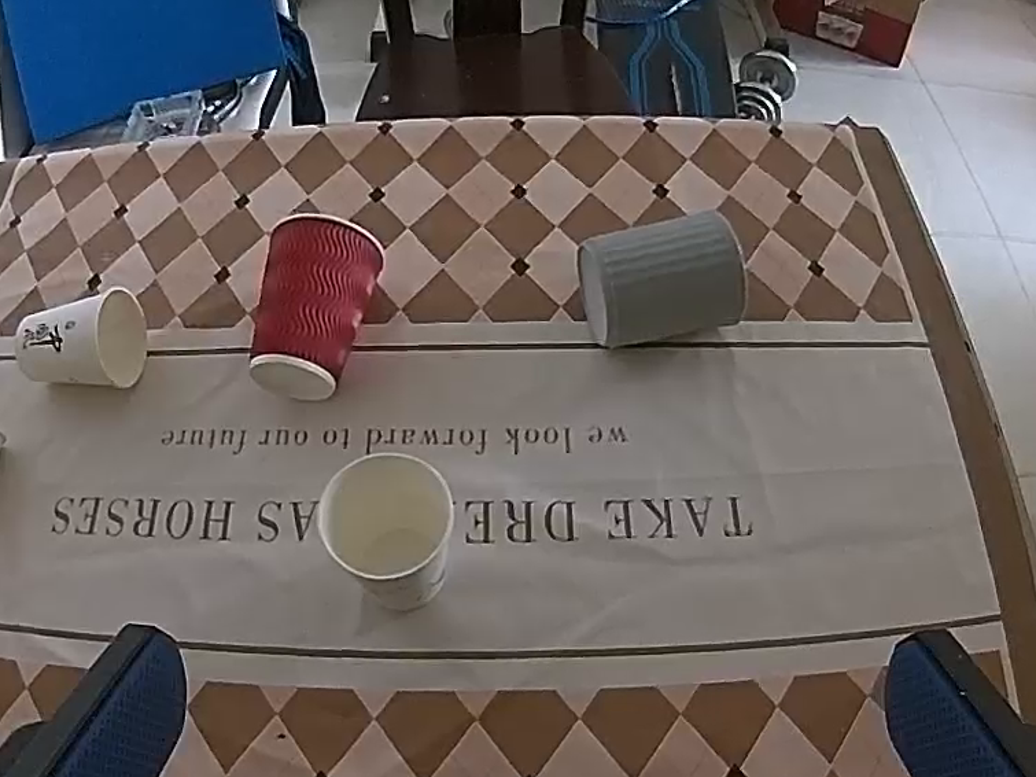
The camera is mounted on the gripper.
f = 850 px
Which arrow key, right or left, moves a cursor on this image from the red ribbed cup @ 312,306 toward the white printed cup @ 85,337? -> left
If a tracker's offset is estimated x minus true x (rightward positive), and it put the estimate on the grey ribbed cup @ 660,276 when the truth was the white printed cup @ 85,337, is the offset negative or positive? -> positive
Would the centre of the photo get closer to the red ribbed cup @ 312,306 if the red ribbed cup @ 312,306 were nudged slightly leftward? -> no
